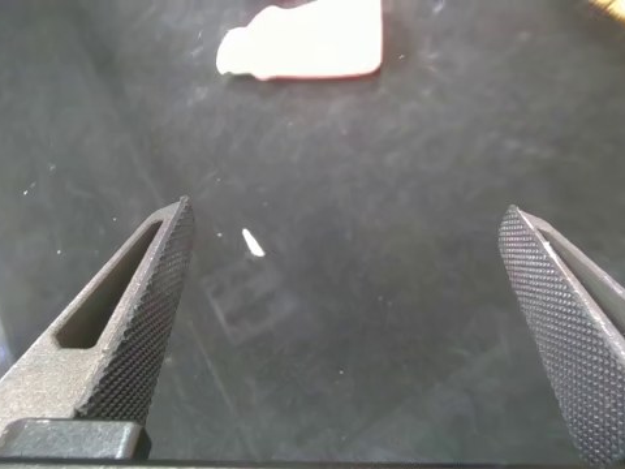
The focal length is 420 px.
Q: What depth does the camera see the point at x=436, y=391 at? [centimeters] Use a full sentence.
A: Seen from the camera, the point at x=436, y=391 lies at a depth of 22.9cm.
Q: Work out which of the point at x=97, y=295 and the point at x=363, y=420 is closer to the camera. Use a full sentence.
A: Checking the point at x=97, y=295 against the point at x=363, y=420, the one with less depth is the point at x=97, y=295.
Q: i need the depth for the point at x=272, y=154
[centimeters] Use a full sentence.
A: The camera is separated from the point at x=272, y=154 by 29.7cm.
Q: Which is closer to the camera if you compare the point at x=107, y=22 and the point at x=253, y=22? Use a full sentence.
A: Comparing the point at x=107, y=22 and the point at x=253, y=22, the smaller distance from the camera belongs to the point at x=253, y=22.
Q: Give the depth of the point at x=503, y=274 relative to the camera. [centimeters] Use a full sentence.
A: The depth at the point at x=503, y=274 is 23.9cm.
